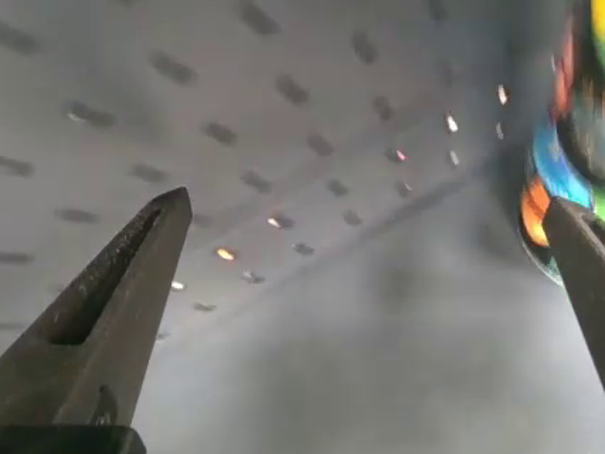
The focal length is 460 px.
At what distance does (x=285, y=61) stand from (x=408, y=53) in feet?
0.132

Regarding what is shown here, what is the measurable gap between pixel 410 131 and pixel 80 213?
0.370 feet

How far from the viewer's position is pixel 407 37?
0.137 meters

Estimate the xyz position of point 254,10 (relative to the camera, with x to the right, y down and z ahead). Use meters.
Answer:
(-0.012, -0.053, 0.115)

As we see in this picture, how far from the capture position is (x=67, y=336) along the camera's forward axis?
85mm

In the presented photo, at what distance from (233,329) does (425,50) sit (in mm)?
135

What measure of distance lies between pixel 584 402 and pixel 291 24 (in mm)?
160

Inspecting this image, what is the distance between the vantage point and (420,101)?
157mm

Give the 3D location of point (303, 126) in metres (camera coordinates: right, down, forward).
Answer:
(0.001, -0.032, 0.148)

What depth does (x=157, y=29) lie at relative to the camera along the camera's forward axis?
0.363 feet

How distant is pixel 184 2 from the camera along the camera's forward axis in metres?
0.108

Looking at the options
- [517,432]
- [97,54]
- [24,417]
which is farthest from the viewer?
[517,432]

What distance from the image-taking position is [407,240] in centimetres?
20.1

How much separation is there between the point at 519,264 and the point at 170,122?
145 millimetres

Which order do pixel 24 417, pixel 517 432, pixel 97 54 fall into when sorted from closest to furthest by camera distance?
pixel 24 417 → pixel 97 54 → pixel 517 432

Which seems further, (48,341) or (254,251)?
(254,251)

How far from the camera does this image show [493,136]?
185mm

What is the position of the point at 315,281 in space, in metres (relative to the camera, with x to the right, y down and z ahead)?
(0.006, 0.024, 0.205)

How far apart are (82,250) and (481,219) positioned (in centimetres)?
15.4

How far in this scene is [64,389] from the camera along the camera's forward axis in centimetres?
7.3

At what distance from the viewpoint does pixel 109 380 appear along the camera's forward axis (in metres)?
0.084

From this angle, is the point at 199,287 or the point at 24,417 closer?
the point at 24,417

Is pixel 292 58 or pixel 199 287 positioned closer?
pixel 292 58
